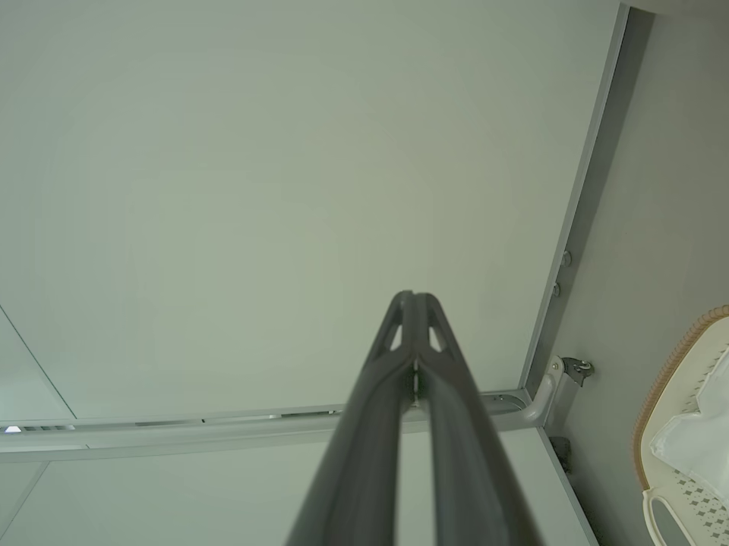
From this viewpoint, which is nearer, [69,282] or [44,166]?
[44,166]

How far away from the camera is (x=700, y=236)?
490 mm

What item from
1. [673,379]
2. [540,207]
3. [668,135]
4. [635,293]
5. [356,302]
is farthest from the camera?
[356,302]

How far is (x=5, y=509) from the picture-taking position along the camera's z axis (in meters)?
0.772

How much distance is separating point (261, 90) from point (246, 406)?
76.8 centimetres

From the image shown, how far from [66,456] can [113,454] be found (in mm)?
105

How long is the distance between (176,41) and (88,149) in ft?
0.790

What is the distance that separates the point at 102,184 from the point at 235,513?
669 millimetres

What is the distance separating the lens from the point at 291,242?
76.0 centimetres

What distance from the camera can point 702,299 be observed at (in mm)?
490

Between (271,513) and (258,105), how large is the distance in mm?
765

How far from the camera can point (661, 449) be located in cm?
42.7

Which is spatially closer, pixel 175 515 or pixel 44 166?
pixel 44 166

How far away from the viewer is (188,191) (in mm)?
702

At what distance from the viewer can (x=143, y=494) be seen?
0.795m

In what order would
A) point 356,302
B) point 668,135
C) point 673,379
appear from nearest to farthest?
point 673,379, point 668,135, point 356,302

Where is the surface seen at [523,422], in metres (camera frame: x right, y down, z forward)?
(0.381, 0.359, 0.859)

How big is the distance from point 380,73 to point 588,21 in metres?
0.338

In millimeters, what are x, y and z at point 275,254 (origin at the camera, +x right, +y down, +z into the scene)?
(-177, -37, 771)

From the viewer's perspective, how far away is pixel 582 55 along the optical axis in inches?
22.40

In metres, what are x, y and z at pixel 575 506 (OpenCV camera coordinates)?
(0.428, 0.479, 0.711)

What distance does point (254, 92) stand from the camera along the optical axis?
24.45 inches

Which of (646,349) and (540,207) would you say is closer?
(646,349)
